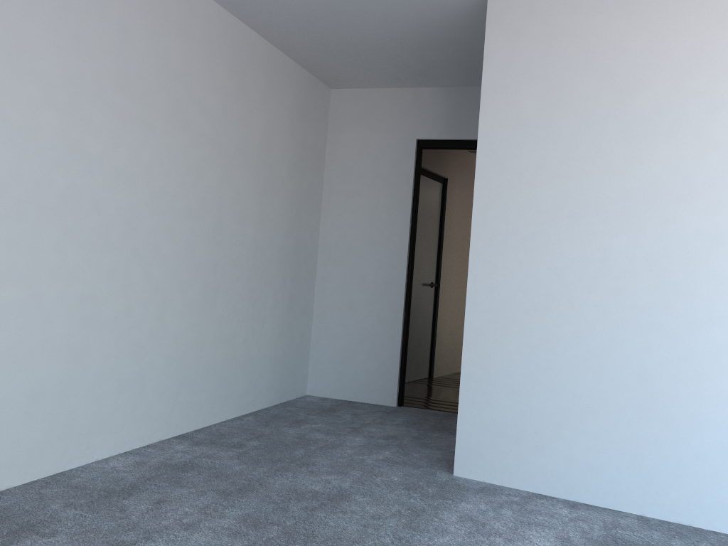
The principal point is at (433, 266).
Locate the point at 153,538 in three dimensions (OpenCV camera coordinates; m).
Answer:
(-0.97, 0.95, 2.18)

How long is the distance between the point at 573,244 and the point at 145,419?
7.82 ft

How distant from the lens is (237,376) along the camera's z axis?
4.08m

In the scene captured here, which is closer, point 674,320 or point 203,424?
point 674,320

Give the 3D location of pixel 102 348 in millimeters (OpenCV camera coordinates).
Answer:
(-1573, 386, 2973)

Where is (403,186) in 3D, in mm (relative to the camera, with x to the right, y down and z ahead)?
(-230, -630, 4911)

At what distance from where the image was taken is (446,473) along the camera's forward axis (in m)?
3.20

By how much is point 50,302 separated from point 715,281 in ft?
9.42

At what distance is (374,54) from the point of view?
427 centimetres

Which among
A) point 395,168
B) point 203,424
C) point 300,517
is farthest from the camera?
point 395,168

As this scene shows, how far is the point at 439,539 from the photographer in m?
2.36

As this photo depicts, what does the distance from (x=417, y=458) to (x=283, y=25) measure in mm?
2731

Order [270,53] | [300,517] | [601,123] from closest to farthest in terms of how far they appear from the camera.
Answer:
[300,517]
[601,123]
[270,53]

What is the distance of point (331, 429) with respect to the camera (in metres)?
3.97

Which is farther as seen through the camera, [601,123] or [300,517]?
[601,123]

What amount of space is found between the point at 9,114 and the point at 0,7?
1.31 feet

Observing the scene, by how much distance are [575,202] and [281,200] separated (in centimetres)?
231

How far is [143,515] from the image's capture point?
7.79 feet

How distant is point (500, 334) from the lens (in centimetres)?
312

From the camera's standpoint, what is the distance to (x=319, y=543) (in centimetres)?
224

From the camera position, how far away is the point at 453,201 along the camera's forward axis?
6.74 metres

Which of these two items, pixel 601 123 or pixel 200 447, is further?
pixel 200 447

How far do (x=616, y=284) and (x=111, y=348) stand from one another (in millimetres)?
2434
